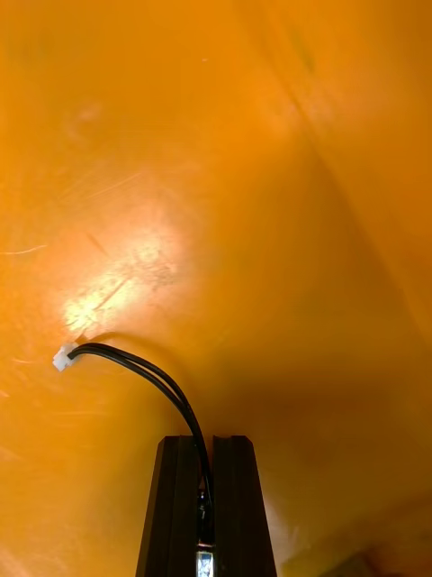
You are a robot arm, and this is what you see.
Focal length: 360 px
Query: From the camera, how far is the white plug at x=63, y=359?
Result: 10.5 centimetres.
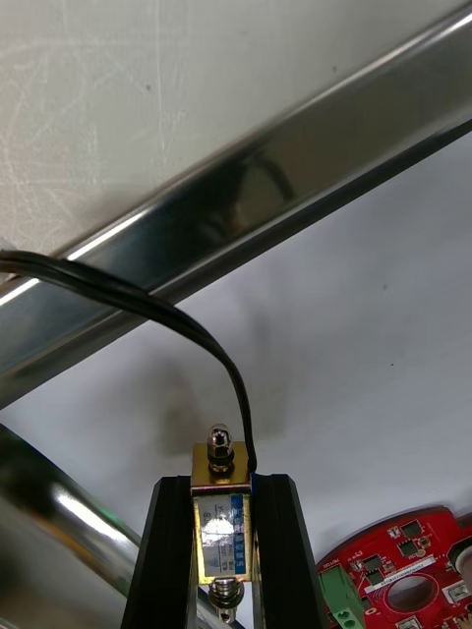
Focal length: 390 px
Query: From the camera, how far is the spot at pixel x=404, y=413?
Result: 11.5 centimetres.
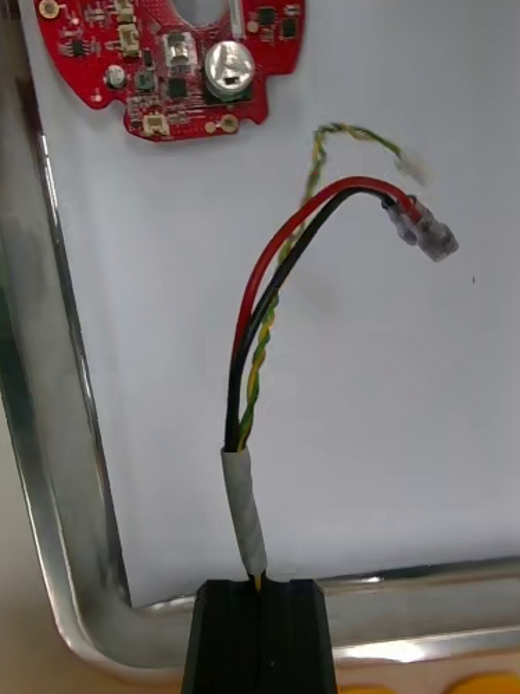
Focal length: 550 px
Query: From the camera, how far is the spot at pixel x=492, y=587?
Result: 23.4 centimetres.
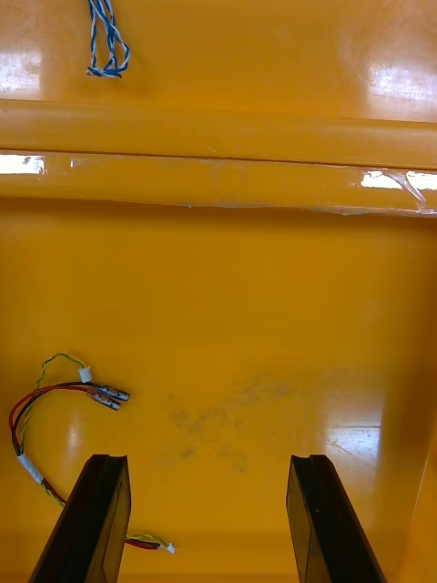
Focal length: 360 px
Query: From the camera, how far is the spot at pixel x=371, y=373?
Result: 22.1 centimetres.
